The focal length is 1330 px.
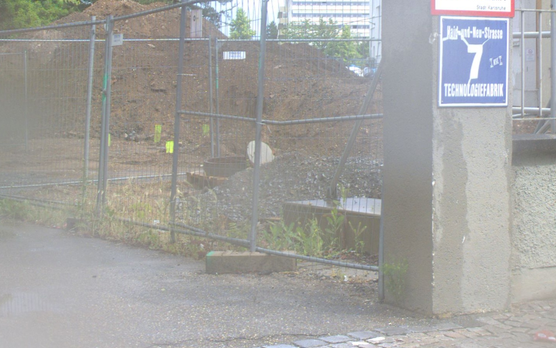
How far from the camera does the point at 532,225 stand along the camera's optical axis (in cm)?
772

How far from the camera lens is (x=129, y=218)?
38.0 feet

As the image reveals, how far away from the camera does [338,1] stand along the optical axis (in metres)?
8.43

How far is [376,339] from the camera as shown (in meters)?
7.12

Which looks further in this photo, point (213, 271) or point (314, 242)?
point (314, 242)

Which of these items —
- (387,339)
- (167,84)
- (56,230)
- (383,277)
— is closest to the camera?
(387,339)

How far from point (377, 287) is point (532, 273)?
0.99 metres

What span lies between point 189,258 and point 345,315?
8.82 ft

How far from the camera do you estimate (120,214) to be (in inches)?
453

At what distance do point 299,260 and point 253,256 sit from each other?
0.32m

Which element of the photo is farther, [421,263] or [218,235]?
[218,235]

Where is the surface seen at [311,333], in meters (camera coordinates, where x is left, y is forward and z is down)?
(-0.18, 7.15, 0.85)

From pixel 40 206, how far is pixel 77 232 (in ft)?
5.50

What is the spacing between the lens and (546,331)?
24.0 feet

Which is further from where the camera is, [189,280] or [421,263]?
[189,280]

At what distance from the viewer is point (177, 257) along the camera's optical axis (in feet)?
33.2

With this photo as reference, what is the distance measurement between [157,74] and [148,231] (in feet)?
65.8

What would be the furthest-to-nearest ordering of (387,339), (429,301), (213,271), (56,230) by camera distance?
1. (56,230)
2. (213,271)
3. (429,301)
4. (387,339)

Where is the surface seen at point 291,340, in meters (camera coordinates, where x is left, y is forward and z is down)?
(-0.07, 6.93, 0.86)

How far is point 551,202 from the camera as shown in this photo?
7.77m

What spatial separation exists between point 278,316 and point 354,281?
1.14 metres

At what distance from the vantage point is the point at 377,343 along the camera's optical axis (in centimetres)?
680

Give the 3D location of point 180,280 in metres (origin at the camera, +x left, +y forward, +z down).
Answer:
(0.65, 8.85, 0.71)
